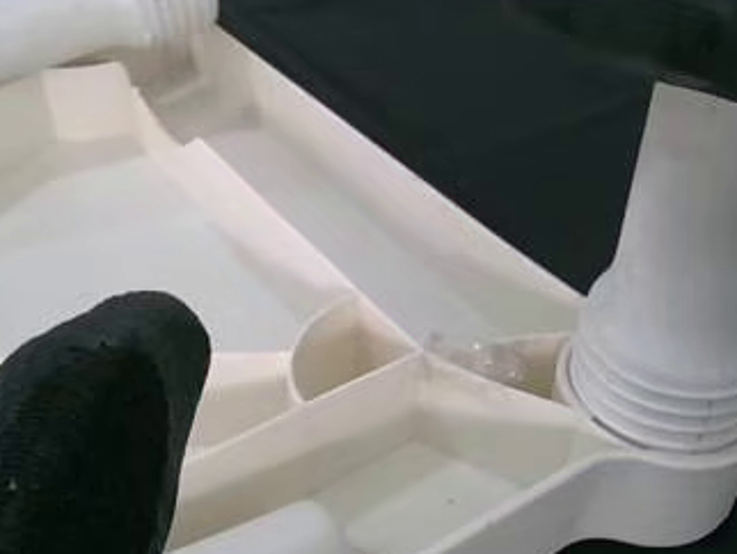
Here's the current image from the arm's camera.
Question: Quick one: depth of pixel (365, 236)?
Answer: Roughly 13.8 inches

Question: From this vantage point, how far off is pixel (300, 360)?
Answer: Roughly 9.9 inches

Question: Depth of pixel (42, 463) from the viewer?
Answer: Roughly 2.8 inches

